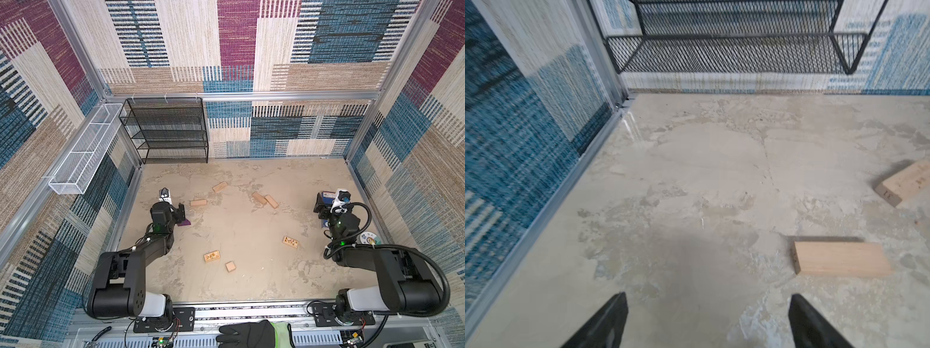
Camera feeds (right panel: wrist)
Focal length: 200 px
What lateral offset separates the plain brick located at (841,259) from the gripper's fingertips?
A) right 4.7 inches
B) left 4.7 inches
A) right 4.7 inches
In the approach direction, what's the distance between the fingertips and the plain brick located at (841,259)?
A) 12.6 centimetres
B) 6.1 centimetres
B) 6.1 centimetres
